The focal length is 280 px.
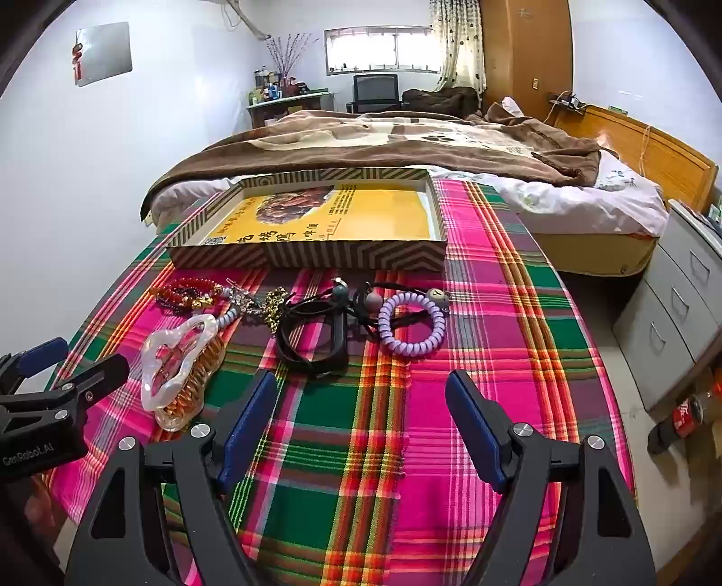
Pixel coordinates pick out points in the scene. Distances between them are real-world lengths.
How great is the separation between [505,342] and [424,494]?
12.8cm

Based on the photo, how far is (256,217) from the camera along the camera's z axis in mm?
372

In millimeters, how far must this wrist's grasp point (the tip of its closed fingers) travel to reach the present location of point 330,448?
55

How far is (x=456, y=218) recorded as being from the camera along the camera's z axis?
1.109 feet

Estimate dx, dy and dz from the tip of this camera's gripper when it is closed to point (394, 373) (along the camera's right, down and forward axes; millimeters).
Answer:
(23, 12, 53)

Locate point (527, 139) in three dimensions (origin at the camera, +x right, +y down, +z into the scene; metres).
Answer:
(0.922, -0.892, 1.114)

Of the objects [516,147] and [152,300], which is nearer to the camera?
[152,300]

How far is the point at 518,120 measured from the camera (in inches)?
51.03

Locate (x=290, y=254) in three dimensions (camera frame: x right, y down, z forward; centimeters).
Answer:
(-6.6, -4.7, 26.2)

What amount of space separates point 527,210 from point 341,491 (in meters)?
0.703

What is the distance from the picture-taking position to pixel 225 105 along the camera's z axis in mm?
1662

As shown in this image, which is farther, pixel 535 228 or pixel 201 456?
pixel 535 228

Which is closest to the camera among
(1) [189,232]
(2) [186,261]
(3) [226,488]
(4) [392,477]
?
(3) [226,488]

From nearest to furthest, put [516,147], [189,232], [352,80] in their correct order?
[189,232] → [516,147] → [352,80]

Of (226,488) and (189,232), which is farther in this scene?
(189,232)

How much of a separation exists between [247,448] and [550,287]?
286mm

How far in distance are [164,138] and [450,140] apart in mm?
1629

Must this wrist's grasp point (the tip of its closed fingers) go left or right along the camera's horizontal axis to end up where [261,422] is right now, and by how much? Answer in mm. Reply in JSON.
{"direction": "left", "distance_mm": 37}

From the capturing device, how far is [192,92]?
1253mm

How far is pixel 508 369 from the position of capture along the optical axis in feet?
0.575

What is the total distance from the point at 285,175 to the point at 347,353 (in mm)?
370

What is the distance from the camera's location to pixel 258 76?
6.357 ft

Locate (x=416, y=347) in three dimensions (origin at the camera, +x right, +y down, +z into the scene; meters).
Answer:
(0.040, 0.031, 0.190)

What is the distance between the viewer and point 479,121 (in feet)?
4.860

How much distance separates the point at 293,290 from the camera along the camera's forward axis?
25.3 cm

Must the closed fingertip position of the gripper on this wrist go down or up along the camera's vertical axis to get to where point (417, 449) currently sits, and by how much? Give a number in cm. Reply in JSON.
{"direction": "down", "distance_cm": 4.9}

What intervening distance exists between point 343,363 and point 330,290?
0.076 meters
